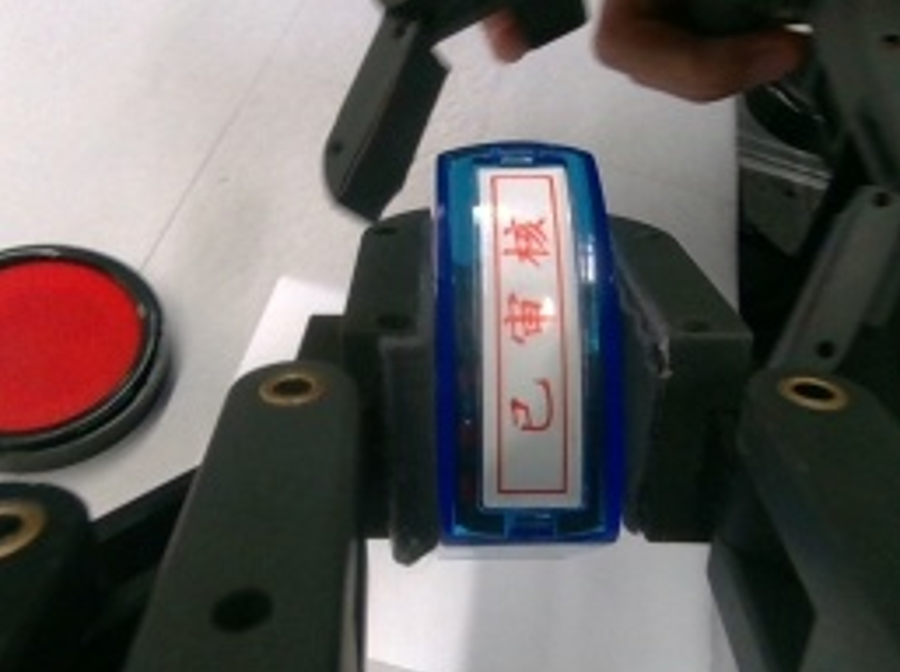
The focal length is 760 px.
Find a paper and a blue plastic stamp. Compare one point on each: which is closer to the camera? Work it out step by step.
Paper: pixel (576, 635), depth ≈ 20.1 cm
Blue plastic stamp: pixel (527, 299), depth ≈ 9.8 cm
Depths: 9.8 < 20.1
Closer: blue plastic stamp
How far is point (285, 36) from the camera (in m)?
0.316
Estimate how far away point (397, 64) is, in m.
0.152
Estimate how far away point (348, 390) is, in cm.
8.0
